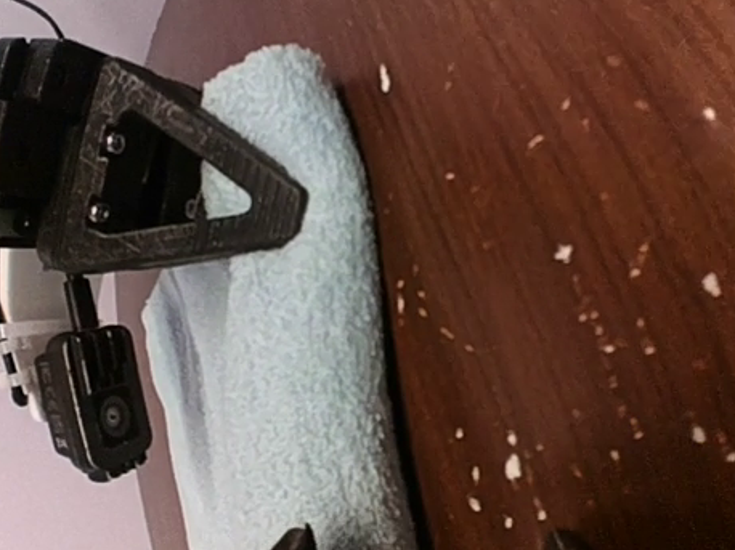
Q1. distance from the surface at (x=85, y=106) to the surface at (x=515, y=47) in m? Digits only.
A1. 0.124

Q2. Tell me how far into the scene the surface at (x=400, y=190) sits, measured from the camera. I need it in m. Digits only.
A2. 0.134

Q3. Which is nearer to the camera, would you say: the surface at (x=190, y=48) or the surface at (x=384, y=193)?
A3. surface at (x=384, y=193)

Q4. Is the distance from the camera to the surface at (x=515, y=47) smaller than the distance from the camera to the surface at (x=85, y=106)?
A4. Yes.

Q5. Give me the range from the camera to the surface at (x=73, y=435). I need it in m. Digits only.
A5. 0.161

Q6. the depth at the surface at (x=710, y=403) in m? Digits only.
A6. 0.068

